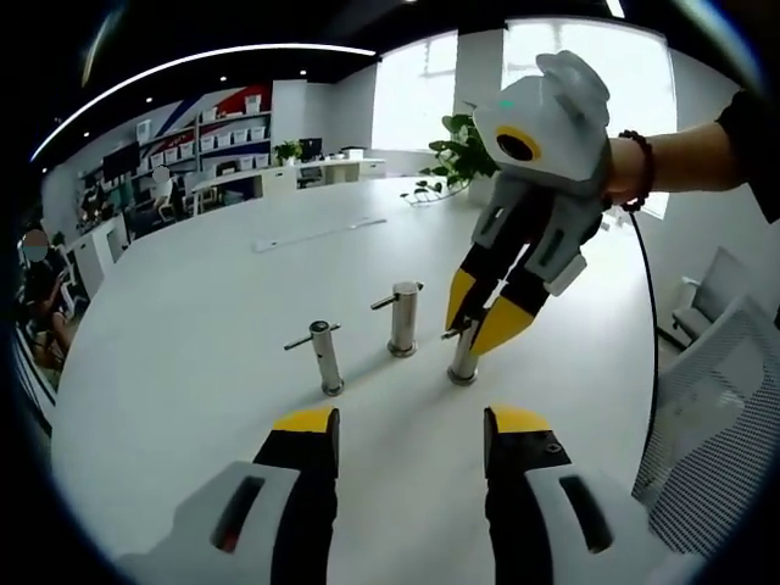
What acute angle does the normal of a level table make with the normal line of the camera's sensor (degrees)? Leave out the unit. 58
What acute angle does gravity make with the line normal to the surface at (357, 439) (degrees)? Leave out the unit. 0
